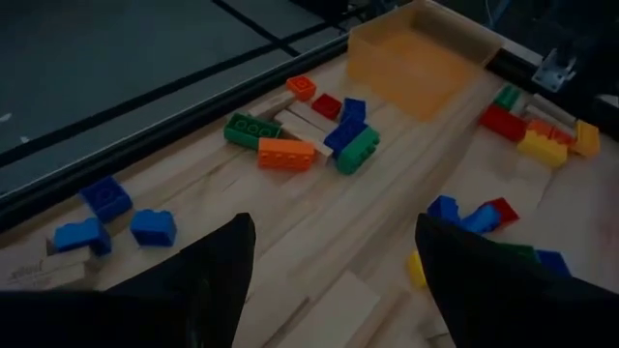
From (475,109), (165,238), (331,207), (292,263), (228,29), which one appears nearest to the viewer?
(165,238)

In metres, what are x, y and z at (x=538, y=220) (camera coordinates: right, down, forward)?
(0.297, 0.057, 0.406)

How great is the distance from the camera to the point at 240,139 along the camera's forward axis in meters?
0.38

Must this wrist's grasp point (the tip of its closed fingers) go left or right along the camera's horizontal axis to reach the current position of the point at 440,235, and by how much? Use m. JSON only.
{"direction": "right", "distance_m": 0.027}

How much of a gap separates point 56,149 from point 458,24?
1.56 metres

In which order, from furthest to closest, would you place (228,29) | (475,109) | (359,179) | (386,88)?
(228,29) → (475,109) → (386,88) → (359,179)

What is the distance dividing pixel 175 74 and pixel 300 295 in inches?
69.39

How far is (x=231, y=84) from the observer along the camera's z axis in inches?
69.09

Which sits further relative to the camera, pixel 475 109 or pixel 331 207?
pixel 475 109

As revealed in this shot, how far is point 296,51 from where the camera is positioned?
205.8 cm

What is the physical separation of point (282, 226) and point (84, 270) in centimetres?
17.8

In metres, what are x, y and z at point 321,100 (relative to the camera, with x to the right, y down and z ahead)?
(0.014, -0.109, 0.442)

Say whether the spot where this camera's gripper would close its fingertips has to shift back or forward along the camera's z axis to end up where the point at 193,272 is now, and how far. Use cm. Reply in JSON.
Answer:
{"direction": "back", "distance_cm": 4.5}

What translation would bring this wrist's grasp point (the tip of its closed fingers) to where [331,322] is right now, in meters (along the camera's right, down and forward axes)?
(0.008, 0.115, 0.178)

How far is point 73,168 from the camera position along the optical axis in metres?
0.32

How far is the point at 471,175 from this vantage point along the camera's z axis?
1.429ft

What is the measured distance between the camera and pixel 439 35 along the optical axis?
639 mm

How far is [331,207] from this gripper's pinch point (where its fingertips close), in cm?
25.5

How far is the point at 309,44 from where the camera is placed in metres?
2.13

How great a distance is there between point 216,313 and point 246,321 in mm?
228

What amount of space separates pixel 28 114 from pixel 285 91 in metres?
1.58

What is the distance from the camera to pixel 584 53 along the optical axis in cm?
54.0

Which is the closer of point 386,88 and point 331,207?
point 331,207

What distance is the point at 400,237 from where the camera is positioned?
14.00 inches

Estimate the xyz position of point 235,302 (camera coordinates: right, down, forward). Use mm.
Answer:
(-21, 34, 86)

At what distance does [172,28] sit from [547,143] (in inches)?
85.83

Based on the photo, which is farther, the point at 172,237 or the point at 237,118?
the point at 237,118
